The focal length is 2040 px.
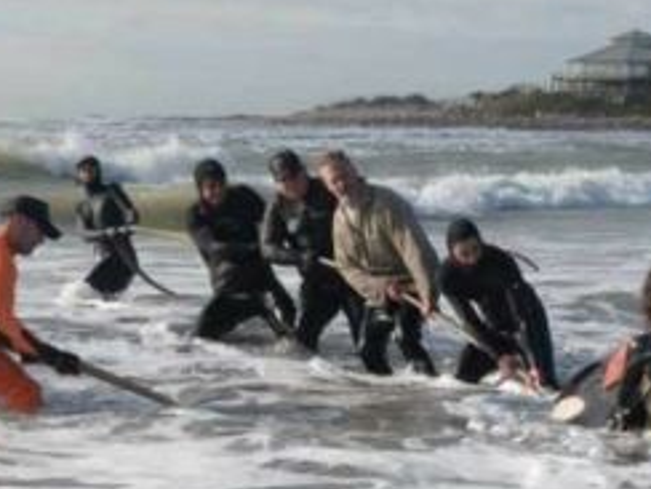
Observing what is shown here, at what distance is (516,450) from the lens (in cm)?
1099

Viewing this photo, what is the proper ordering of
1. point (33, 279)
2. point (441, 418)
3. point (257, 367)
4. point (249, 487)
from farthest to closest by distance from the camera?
point (33, 279) > point (257, 367) > point (441, 418) > point (249, 487)

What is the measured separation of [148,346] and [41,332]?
135 cm

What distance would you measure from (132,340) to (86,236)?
250cm

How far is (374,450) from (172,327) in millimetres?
5968

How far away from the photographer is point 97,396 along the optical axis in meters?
13.1

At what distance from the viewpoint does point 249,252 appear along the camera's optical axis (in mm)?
15923

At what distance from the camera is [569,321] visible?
17.6m

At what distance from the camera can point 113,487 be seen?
9989 millimetres

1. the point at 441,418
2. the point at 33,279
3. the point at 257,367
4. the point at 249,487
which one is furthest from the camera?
the point at 33,279

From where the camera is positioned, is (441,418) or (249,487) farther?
(441,418)

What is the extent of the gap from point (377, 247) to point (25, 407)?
3.03m

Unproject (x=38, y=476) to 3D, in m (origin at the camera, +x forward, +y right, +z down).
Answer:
(10.27, -1.41, 1.15)

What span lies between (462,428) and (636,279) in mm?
10071

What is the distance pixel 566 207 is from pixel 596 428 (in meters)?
27.4

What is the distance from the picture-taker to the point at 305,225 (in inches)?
600

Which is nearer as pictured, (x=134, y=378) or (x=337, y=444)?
(x=337, y=444)

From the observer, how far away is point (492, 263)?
13.5 meters

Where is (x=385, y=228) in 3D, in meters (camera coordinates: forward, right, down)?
(14.18, 0.42, -0.11)

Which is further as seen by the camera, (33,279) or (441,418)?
(33,279)

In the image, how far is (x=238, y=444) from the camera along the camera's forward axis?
37.0ft

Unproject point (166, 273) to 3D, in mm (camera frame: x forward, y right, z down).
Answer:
(21759, -1667, 310)

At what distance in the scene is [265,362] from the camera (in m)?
14.9
